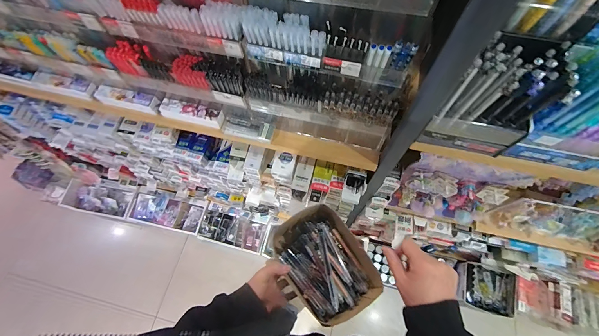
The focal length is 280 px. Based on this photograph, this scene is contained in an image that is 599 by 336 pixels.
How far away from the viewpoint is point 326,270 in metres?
0.49

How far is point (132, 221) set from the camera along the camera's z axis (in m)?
1.43

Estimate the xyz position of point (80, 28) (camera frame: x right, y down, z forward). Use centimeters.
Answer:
(-46.2, -29.4, 59.5)

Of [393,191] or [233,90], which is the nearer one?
[233,90]

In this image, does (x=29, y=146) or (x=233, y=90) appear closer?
(x=233, y=90)

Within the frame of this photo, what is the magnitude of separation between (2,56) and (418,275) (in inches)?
40.32

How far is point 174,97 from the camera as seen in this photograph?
0.66m

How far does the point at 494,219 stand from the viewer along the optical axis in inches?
30.36

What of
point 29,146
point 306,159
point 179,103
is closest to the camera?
point 179,103

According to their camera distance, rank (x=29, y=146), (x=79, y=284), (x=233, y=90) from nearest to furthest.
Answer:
(x=233, y=90)
(x=29, y=146)
(x=79, y=284)

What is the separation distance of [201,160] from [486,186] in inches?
29.77

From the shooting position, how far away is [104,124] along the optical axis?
0.82 meters

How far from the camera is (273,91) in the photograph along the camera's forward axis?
0.54 meters

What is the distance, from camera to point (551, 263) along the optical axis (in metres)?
0.86

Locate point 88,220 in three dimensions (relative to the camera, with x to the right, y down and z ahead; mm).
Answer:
(-1351, 334, 1810)

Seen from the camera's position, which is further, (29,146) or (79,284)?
(79,284)

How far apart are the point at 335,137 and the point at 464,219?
44.4cm

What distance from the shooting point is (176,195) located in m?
1.41

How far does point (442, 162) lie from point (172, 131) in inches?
27.14

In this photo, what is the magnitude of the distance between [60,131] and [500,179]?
3.869 feet

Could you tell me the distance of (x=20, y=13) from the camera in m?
0.59

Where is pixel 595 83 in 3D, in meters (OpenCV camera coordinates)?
(0.359, -0.103, 0.343)

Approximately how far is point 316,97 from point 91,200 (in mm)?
1498
